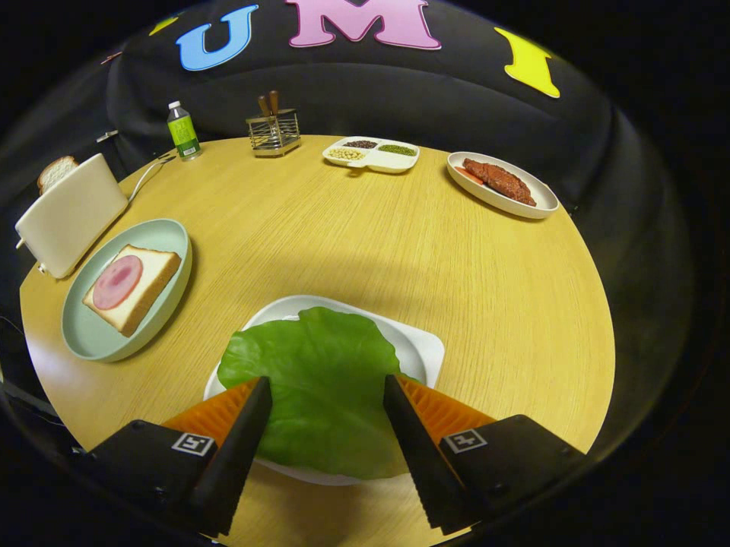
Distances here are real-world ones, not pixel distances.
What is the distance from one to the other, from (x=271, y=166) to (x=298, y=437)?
464 millimetres

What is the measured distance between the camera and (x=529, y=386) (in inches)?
5.91

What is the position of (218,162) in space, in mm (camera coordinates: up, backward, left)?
(291, -434, 313)

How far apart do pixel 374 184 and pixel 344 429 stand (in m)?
0.346

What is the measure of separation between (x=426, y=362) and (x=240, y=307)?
15.7 centimetres

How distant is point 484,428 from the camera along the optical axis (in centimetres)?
7.1

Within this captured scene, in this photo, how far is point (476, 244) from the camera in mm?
267

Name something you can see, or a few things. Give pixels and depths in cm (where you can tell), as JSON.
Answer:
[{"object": "bread slice", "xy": [57, 172]}, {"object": "round pink ham slice", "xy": [117, 281], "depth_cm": 16.1}, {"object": "white tray", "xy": [420, 346], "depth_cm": 16.4}, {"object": "cream toaster", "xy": [70, 213]}, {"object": "small green-labelled bottle", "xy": [183, 131], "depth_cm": 38.9}, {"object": "brown meat patty", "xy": [499, 181], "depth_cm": 34.3}]

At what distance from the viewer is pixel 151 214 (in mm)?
299

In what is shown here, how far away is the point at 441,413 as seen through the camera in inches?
3.78

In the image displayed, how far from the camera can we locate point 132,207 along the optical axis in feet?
1.061

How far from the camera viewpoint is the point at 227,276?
0.216 metres

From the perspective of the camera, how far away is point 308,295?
0.642 feet

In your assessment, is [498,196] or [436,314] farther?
[498,196]

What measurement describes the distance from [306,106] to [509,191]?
53.4 cm

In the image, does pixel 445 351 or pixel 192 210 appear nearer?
pixel 445 351

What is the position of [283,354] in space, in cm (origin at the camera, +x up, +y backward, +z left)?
(-5.8, -14.1, 5.0)

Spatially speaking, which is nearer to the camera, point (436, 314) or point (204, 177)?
point (436, 314)
